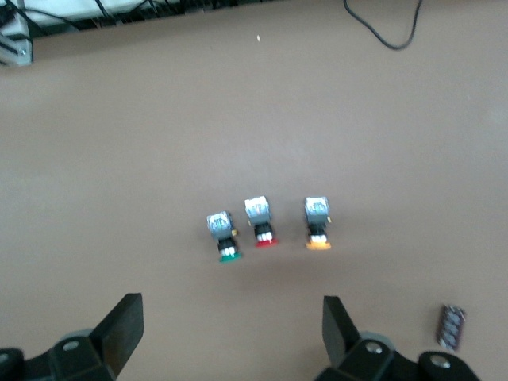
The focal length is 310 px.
Depth-wise, along the approach, the green button located at (224, 233) lies in front of the fingers by 324mm.
To line the gripper up with the green button located at (224, 233), it needs to move 37mm to the left.
